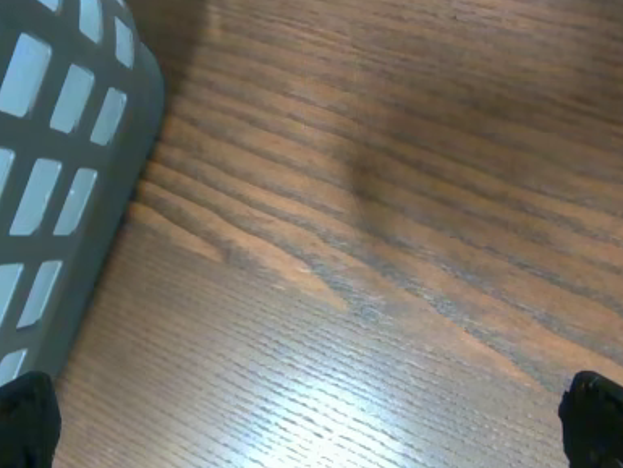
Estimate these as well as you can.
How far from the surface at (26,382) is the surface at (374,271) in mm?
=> 142 millimetres
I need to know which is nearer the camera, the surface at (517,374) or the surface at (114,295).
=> the surface at (517,374)
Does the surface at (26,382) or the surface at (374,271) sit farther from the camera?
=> the surface at (374,271)
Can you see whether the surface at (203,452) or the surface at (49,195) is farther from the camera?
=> the surface at (203,452)
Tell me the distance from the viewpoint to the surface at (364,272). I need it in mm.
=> 212 millimetres
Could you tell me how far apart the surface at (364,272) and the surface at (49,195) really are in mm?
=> 118 millimetres
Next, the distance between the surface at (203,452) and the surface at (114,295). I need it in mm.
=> 78 millimetres
